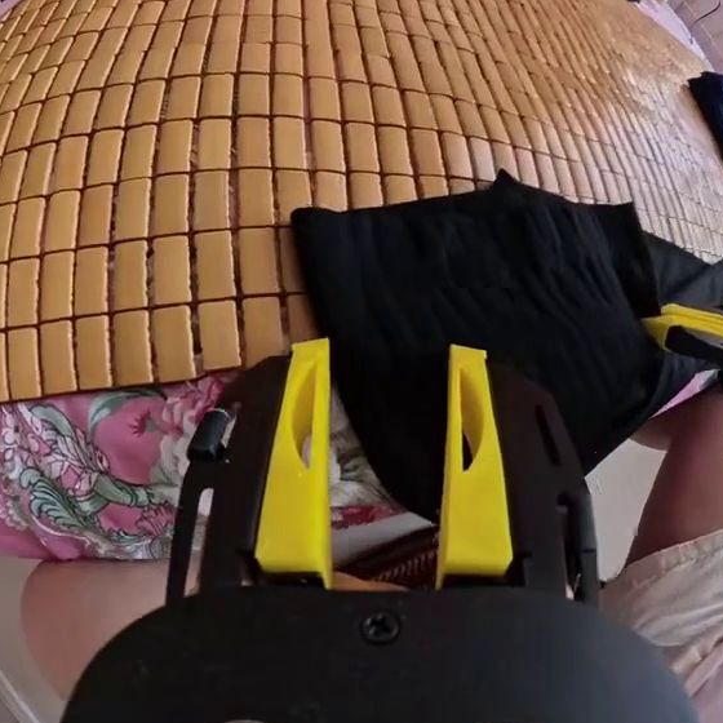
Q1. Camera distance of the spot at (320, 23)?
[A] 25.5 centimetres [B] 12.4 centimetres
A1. [A] 25.5 centimetres

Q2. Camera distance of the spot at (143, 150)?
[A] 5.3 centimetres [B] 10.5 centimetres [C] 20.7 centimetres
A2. [C] 20.7 centimetres

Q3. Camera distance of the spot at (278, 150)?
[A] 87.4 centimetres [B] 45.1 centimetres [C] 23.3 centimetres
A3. [C] 23.3 centimetres

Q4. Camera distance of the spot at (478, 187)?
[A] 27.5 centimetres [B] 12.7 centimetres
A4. [A] 27.5 centimetres

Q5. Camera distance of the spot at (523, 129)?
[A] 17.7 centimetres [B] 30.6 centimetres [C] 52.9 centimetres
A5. [B] 30.6 centimetres

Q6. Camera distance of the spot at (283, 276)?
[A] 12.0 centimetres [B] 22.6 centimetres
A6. [B] 22.6 centimetres

